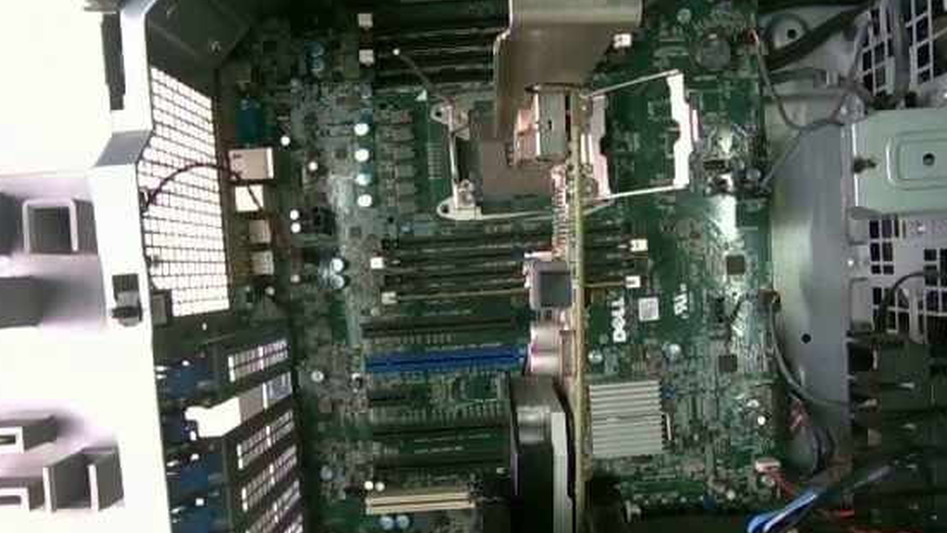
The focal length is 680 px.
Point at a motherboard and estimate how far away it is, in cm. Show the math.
Position in the image: (397, 229)
Edges: (254, 290), (766, 249)
Size in the image = √((766 - 254)² + (290 - 249)²) = 514 px
Physical size ≈ 29.9 cm
Distance from the camera = focal length · physical size / size in the image = 680 · 29.9 / 514 = 39.6 cm
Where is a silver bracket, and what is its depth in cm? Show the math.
Position in the image: (913, 160)
Edges: (933, 109), (941, 210)
Size in the image = √((941 - 933)² + (210 - 109)²) = 101 px
Physical size ≈ 4.8 cm
Distance from the camera = focal length · physical size / size in the image = 680 · 4.8 / 101 = 32.3 cm
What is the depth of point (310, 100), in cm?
39.3
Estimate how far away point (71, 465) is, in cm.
39.1
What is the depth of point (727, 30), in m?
0.392
